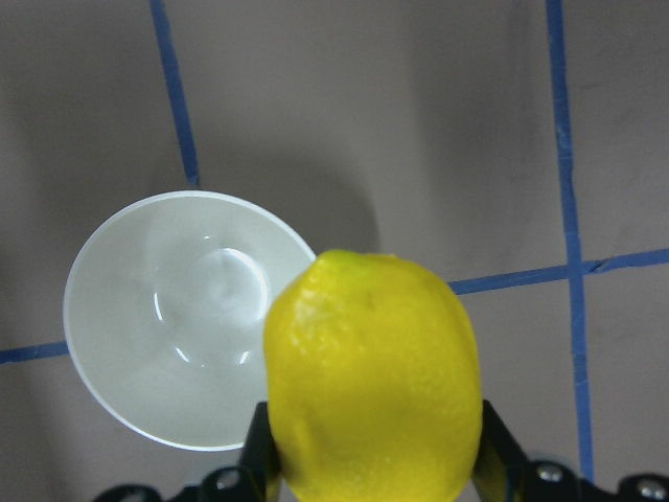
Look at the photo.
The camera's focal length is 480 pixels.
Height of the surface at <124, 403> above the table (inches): 2.6
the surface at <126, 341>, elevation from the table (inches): 1.6
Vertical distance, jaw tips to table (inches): 7.1
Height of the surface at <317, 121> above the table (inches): 0.0
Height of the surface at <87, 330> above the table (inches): 2.4
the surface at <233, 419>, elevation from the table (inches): 2.0
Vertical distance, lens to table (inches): 12.7
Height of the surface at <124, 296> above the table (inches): 1.4
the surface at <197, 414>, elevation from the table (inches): 1.9
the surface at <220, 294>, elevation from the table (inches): 0.0
